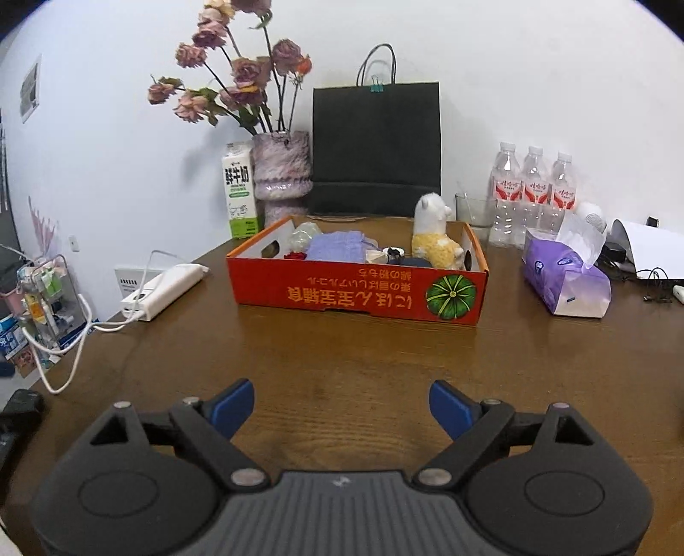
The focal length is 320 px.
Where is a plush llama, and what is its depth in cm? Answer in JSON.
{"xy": [431, 244], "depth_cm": 46.2}
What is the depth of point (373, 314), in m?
0.378
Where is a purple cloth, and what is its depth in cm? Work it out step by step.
Pixel: (338, 246)
Opposite edges: (309, 244), (369, 247)
Size in pixels = sqrt((369 - 309)^2 + (247 - 244)^2) = 60 px
True size ≈ 9.4 cm
Distance from the camera = focal length * true size / size in pixels = 320 * 9.4 / 60 = 50.1 cm
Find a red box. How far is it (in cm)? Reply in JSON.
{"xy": [267, 279], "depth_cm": 38.7}
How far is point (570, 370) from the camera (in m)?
0.269
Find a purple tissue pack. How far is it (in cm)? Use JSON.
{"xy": [573, 290], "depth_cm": 33.5}
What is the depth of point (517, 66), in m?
0.432
